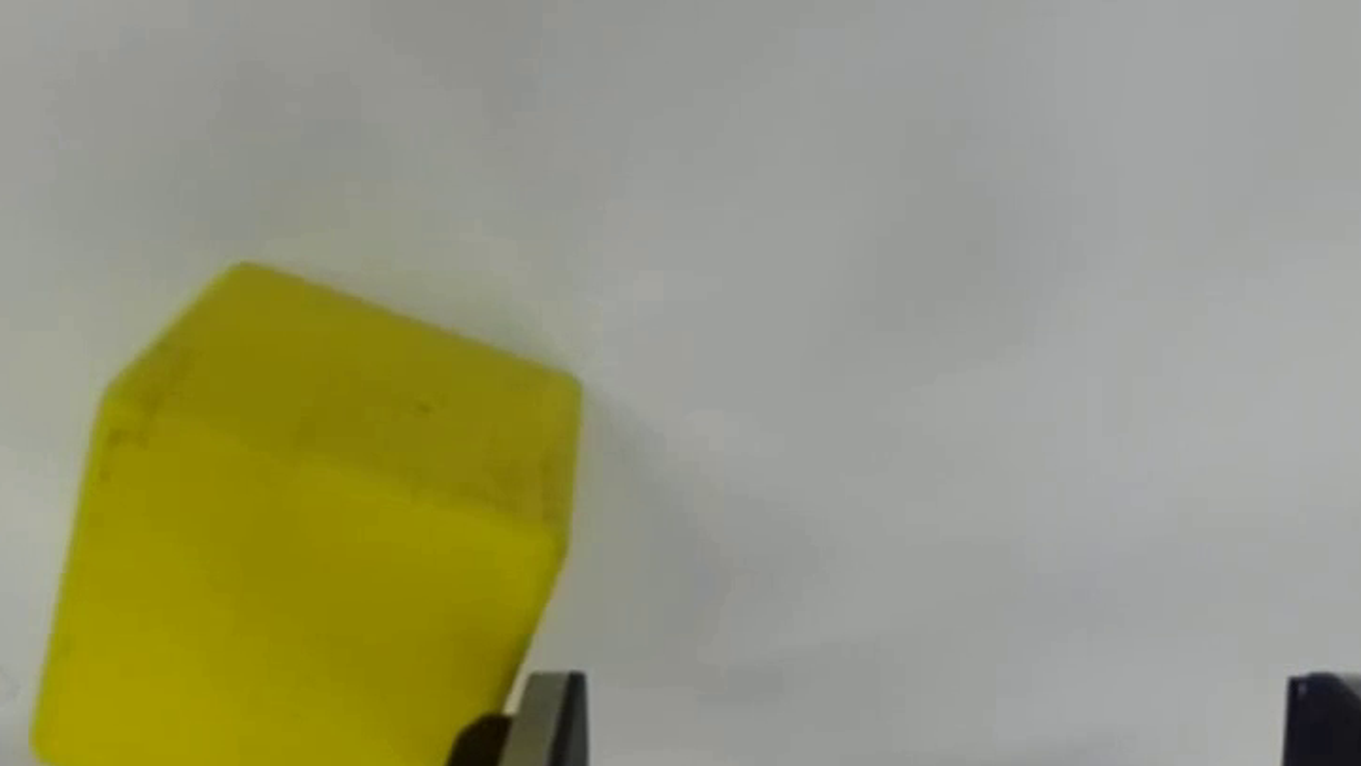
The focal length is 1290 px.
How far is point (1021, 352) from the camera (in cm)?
18.2
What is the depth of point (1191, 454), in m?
0.19
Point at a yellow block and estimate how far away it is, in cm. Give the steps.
Position in the image: (320, 526)
Endpoints: (79, 496), (537, 618)
Size in pixels = √((537 - 79)² + (618 - 496)²) = 474 px
True size ≈ 4.9 cm
Depth = focal length · true size / size in pixels = 1290 · 4.9 / 474 = 13.3 cm
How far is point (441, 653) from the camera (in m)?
0.14
